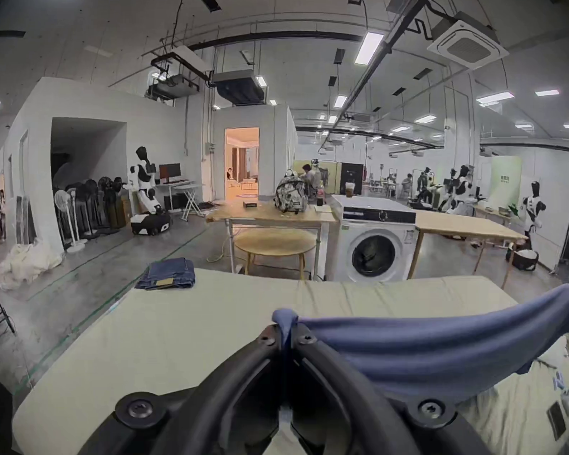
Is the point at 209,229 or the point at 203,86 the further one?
the point at 203,86

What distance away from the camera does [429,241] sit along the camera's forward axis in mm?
3326

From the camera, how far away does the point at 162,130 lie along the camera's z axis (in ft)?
14.874

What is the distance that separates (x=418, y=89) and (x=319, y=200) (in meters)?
8.591

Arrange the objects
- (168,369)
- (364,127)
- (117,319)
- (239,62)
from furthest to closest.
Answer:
1. (364,127)
2. (239,62)
3. (117,319)
4. (168,369)

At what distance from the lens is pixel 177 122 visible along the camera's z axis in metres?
5.040

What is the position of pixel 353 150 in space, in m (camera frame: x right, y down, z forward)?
(2.646, -2.955, 7.203)

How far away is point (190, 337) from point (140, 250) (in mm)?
2704

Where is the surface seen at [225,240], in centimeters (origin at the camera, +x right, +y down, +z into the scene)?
(-90.3, 20.1, 301.8)

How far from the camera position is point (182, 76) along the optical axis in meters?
3.720

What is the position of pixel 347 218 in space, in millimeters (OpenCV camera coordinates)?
(429, -64, 1351)

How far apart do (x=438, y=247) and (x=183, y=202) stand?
5.901 metres

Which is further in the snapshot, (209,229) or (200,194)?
(200,194)

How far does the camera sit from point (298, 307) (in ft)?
2.437

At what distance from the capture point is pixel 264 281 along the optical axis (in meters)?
0.921

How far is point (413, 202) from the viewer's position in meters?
5.808

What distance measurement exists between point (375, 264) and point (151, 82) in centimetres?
656.2

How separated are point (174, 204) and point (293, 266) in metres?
3.991

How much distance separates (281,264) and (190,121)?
207.40 inches

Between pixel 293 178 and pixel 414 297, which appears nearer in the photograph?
pixel 414 297

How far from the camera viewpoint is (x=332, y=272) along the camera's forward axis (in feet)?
5.048

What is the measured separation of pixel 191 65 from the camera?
3311mm

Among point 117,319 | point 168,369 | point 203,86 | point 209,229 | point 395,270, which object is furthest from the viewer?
point 203,86
